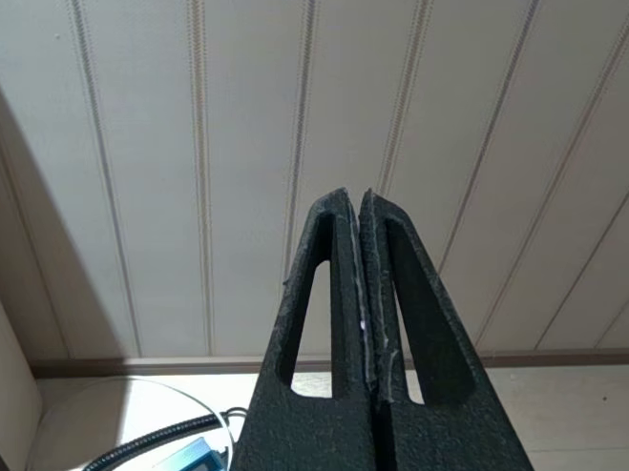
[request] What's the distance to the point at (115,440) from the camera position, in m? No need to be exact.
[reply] 1.09
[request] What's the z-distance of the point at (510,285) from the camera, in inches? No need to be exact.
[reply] 44
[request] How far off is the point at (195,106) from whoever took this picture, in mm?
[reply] 776
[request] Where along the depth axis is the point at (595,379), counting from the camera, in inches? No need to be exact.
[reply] 51
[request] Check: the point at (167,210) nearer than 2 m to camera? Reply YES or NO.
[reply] YES
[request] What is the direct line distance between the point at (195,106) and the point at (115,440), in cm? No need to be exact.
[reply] 65
